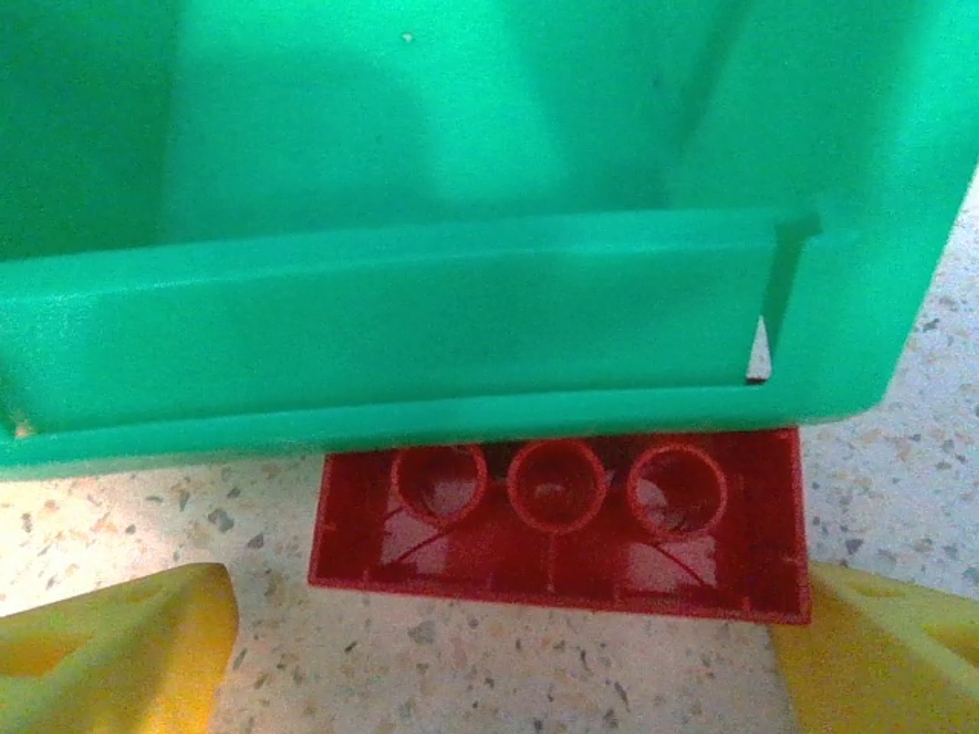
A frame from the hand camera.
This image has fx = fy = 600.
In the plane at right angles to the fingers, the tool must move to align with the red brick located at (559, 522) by 0.8 cm to the right and 1.8 cm up.
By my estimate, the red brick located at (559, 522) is 8.1 cm from the camera.
